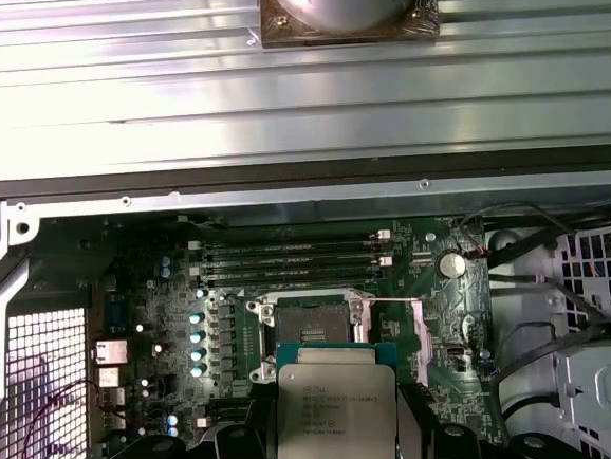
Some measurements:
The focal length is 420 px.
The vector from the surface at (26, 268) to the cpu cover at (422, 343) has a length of 269 mm.
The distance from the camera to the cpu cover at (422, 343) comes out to 326 mm.
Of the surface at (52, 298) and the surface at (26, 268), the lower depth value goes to the surface at (26, 268).
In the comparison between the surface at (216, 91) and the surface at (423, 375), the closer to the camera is the surface at (423, 375).
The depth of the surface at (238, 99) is 379 mm.
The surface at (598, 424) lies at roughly 240 mm from the camera.
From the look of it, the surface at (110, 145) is 377 mm from the camera.
